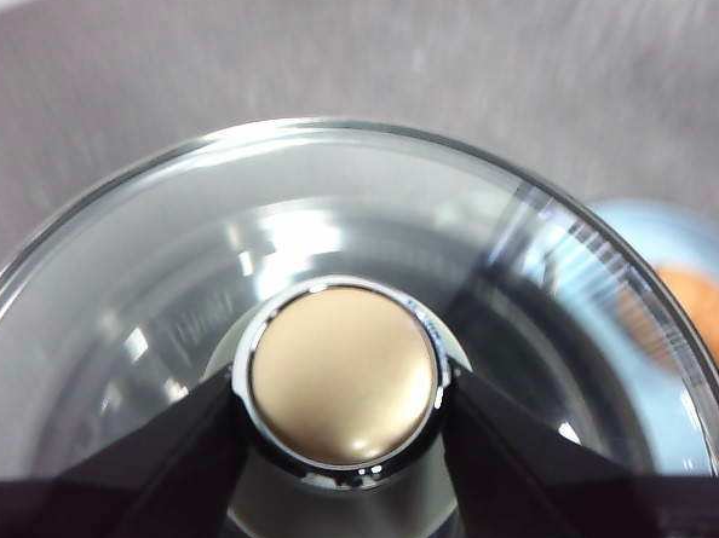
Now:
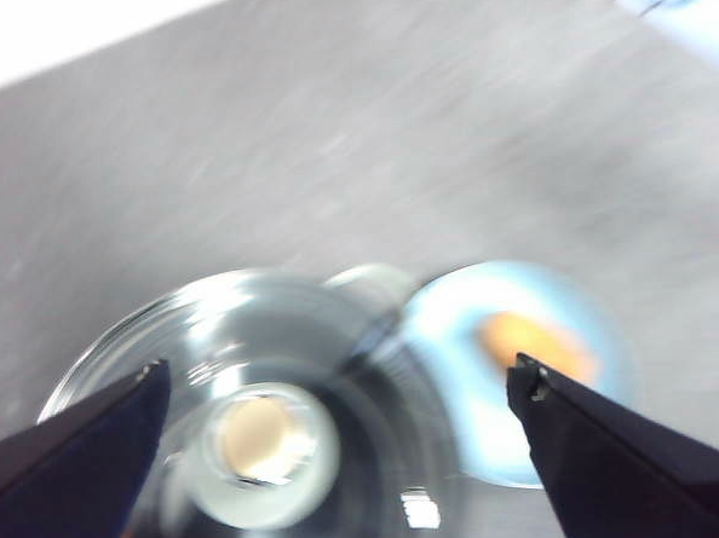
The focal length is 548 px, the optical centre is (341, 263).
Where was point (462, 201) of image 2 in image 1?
[582, 126]
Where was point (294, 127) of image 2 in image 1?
[366, 37]
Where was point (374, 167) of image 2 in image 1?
[467, 85]
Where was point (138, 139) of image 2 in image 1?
[180, 54]
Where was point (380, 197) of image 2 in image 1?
[475, 122]
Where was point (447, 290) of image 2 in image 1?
hidden
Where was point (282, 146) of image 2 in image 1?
[352, 61]
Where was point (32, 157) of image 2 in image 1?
[57, 77]
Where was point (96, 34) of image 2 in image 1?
out of view
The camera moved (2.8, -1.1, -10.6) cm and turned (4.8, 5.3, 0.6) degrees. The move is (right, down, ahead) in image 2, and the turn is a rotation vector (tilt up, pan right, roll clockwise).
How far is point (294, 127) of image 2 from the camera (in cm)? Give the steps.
In image 1: (366, 37)
Lens distortion: small
Corrected for the turn = (366, 37) rotated by (-4.8, -5.3, -0.6) degrees = (313, 89)
Disparity in y = 89 - 127 = -38 px
Pixels from centre = 89 - 263 = -174 px
Depth = (focal length * move down - pixels from centre * move ahead) / disparity = (548 * (-1.1) - (-174) * (-10.6)) / (-38) = (-602.8 - 1844.4) / (-38) = -2447.2 / (-38) = 64.4 cm
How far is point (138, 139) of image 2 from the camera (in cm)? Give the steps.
In image 1: (180, 54)
Lens distortion: small
Corrected for the turn = (180, 54) rotated by (-4.8, -5.3, -0.6) degrees = (127, 101)
Disparity in y = 101 - 139 = -38 px
Pixels from centre = 101 - 263 = -162 px
Depth = (focal length * move down - pixels from centre * move ahead) / disparity = (548 * (-1.1) - (-162) * (-10.6)) / (-38) = (-602.8 - 1717.2) / (-38) = -2320 / (-38) = 61.1 cm
